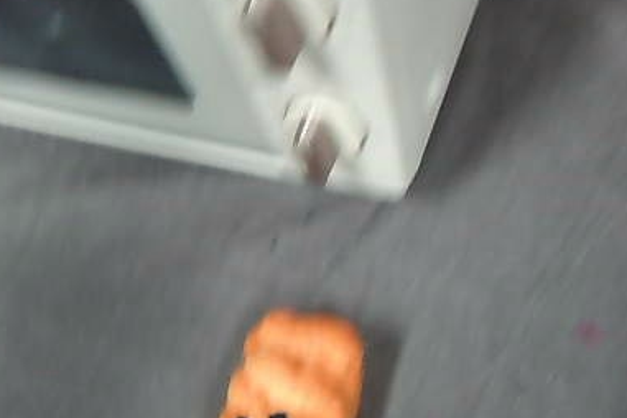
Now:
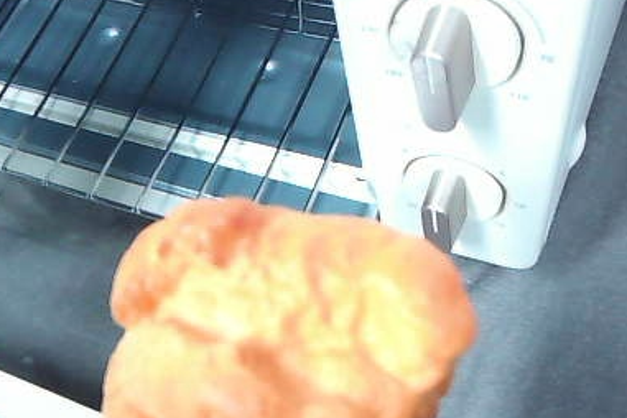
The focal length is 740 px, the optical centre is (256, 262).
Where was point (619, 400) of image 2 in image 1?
[485, 304]
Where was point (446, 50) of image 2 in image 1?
[270, 3]
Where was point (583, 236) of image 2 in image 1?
[460, 172]
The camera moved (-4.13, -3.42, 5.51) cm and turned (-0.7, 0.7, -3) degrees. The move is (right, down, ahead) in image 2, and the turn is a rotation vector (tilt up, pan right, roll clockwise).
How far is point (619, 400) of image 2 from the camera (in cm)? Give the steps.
Same point in image 1: (485, 304)
Lens distortion: small
Without the rotation = (485, 304) rotated by (0.7, -0.7, 3) degrees = (473, 306)
Parallax in x = 473 − 619 = -146 px
Pixels from centre = 473 − 256 = 217 px
Depth = (focal length × move right − pixels from centre × move ahead) / parallax = (740 × (-4.13) − 217 × 5.51) / (-146) = (-3056.2 − 1195.67) / (-146) = -4251.87 / (-146) = 29.1 cm
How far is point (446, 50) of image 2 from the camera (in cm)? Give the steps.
Same point in image 1: (270, 3)
Lens distortion: small
Without the rotation = (270, 3) rotated by (0.7, -0.7, 3) degrees = (275, -6)
Parallax in x = 275 − 446 = -171 px
Pixels from centre = 275 − 256 = 19 px
Depth = (focal length × move right − pixels from centre × move ahead) / parallax = (740 × (-4.13) − 19 × 5.51) / (-171) = (-3056.2 − 104.69) / (-171) = -3160.89 / (-171) = 18.5 cm
